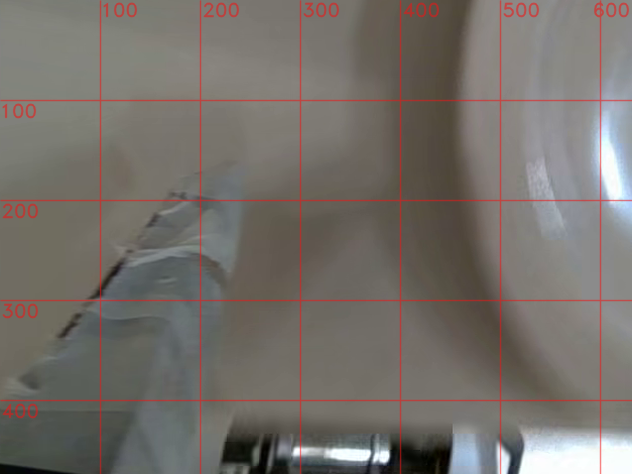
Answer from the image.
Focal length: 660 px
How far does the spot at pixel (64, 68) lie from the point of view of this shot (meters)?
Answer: 0.147 m
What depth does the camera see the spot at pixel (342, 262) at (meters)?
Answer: 0.166 m
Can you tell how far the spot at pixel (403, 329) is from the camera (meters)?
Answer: 0.172 m
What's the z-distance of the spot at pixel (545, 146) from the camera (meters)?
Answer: 0.172 m
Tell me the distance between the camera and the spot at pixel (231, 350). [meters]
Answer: 0.165 m
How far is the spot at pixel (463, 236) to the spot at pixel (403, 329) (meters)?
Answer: 0.029 m
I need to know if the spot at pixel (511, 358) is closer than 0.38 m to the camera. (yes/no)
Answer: yes
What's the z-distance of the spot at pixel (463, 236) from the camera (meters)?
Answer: 0.172 m
